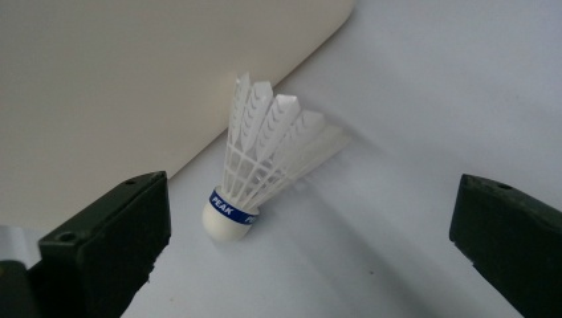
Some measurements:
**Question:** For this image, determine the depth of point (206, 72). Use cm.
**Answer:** 13.6 centimetres, roughly.

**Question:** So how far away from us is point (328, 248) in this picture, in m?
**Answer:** Close to 0.143 metres.

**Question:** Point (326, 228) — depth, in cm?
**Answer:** Somewhere near 14.7 centimetres.

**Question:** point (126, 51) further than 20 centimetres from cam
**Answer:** no

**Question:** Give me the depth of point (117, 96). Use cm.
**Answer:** It's about 11.6 centimetres away.

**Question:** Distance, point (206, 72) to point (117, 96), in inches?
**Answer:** Close to 1.6 inches.

